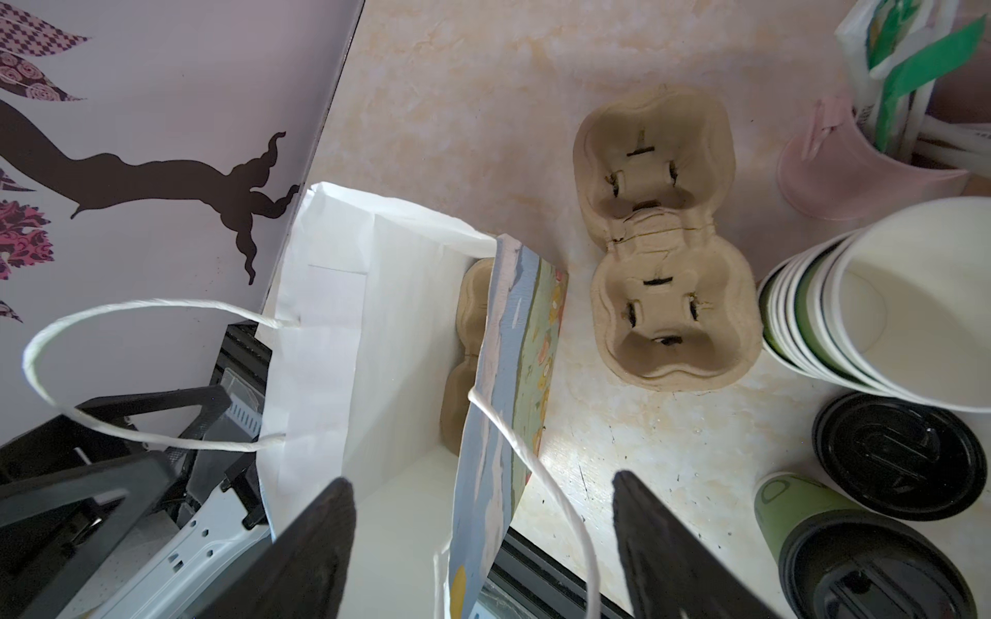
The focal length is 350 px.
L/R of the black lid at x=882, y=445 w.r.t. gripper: right
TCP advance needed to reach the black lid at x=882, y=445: 5.7 in
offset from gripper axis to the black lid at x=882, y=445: right 12.8 in; down 5.5 in
